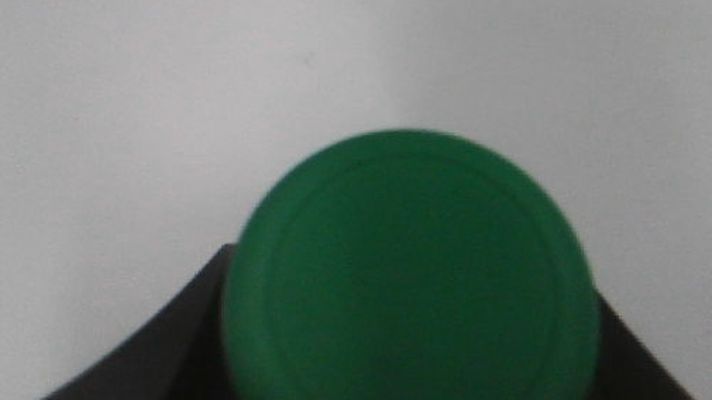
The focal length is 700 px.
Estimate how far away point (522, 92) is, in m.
0.17
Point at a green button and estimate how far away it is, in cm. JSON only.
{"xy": [410, 297], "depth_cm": 7.4}
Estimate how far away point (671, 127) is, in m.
0.17
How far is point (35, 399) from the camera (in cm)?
14.1
